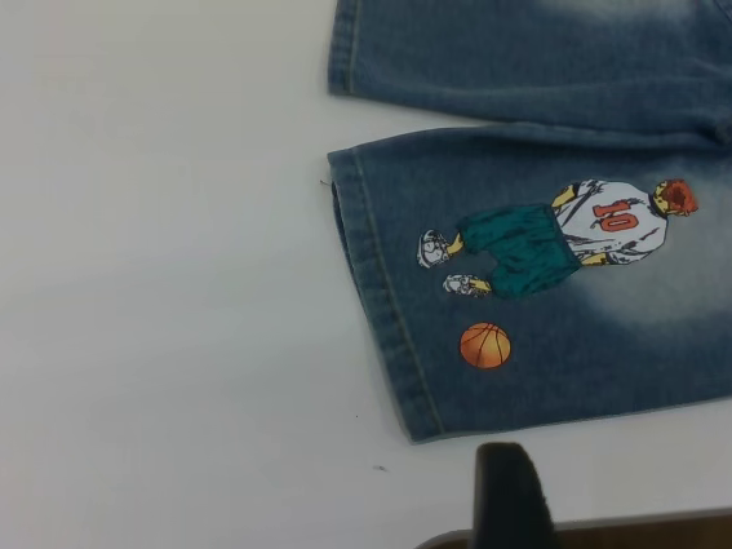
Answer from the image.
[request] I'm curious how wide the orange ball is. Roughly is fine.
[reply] 1 inch
